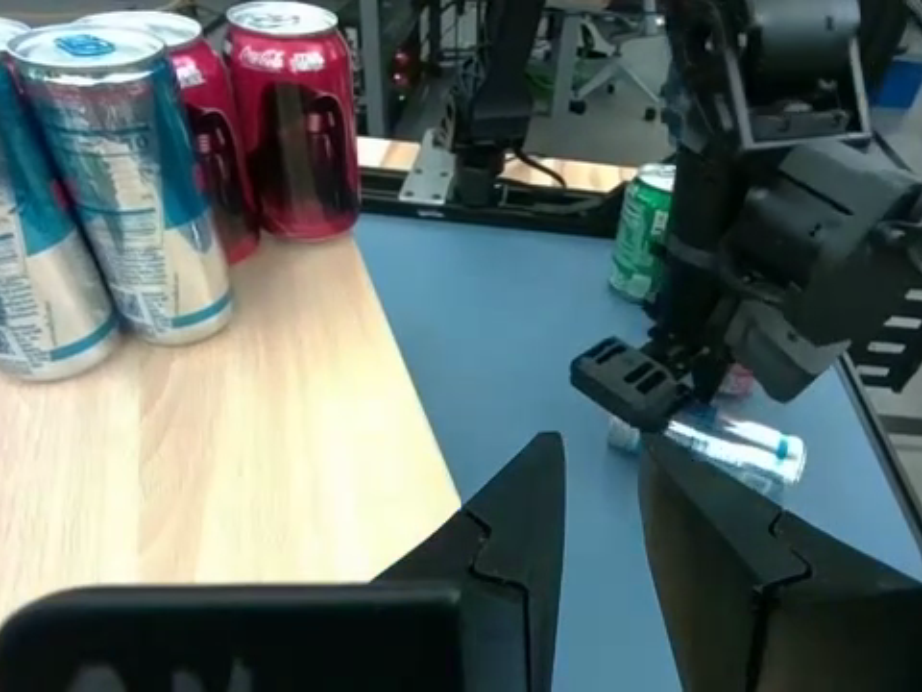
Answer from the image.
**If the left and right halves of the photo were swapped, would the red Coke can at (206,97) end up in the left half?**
No.

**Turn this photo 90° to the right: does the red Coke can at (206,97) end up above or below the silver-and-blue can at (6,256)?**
Below.

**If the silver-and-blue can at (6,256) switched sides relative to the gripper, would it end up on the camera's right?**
Yes.

